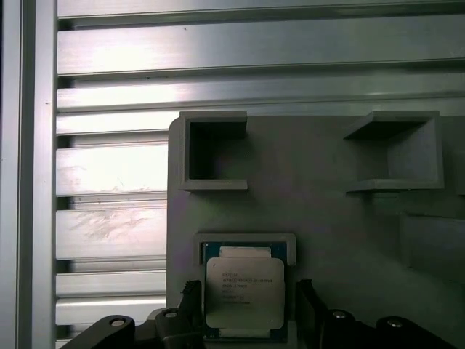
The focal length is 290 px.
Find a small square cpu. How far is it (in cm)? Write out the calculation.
Pixel: (244, 297)
Edge pixels: (205, 291), (285, 291)
Span in pixels = 285 − 205 = 80 px
Real span ≈ 4.3 cm
Depth = focal length × real span / span in pixels = 290 × 4.3 / 80 = 15.6 cm
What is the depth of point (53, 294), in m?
0.179
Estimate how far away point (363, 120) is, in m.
0.150
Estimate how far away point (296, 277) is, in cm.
16.9
